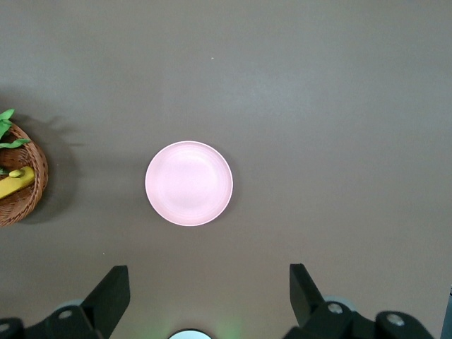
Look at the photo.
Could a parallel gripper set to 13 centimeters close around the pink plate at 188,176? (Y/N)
N
